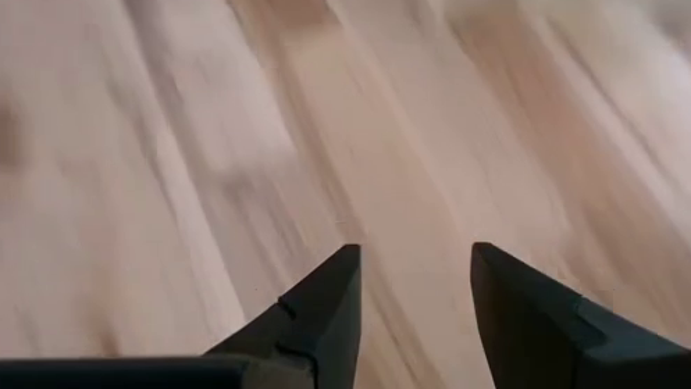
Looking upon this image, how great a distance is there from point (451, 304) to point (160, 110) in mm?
146

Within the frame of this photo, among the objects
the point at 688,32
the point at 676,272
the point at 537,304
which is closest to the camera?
the point at 537,304

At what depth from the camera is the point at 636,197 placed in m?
0.176

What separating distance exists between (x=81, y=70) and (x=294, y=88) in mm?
96

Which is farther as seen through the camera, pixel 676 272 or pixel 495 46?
pixel 495 46

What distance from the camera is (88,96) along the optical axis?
0.203m

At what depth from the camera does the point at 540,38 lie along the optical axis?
204 mm

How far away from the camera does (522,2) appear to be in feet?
0.692

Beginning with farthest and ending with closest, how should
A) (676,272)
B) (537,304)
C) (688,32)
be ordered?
1. (688,32)
2. (676,272)
3. (537,304)

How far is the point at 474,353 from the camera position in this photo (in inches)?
6.33

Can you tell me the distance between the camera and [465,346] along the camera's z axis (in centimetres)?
16.2

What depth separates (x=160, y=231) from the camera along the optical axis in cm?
18.1

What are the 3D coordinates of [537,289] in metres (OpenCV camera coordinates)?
(0.033, 0.017, 0.077)

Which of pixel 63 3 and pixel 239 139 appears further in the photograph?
pixel 63 3

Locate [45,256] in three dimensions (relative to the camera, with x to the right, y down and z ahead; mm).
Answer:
(-115, 24, 180)

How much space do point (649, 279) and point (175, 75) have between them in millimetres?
215

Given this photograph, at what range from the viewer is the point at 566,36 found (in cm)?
20.3

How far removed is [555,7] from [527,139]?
74 mm

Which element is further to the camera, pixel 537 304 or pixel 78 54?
pixel 78 54

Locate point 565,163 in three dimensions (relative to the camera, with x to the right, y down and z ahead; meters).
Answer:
(0.092, -0.013, 0.183)

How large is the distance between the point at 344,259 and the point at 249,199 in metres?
0.098

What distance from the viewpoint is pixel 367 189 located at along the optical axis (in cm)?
18.3

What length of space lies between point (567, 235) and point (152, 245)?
163 millimetres
